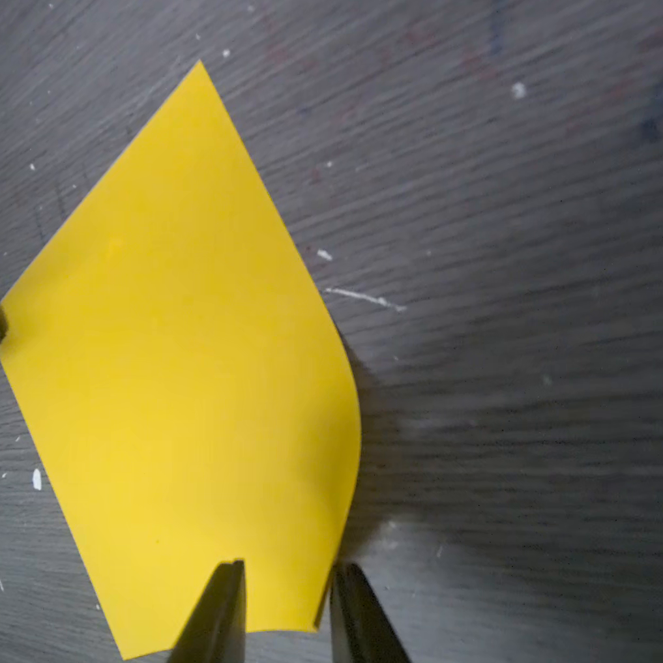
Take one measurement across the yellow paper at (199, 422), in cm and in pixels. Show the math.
Physical size ≈ 14.5 cm
Opposite edges: (100, 180), (284, 628)
Apparent size = √((284 - 100)² + (628 - 180)²) = 484 px
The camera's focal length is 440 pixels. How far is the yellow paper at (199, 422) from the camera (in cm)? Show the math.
Depth = focal length × physical size / apparent size = 440 × 14.5 / 484 = 13.2 cm
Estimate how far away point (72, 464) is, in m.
0.174
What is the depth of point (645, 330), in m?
0.084
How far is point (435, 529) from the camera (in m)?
0.109
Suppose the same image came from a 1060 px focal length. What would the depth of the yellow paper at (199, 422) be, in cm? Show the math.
Depth = focal length × physical size / apparent size = 1060 × 14.5 / 484 = 31.8 cm
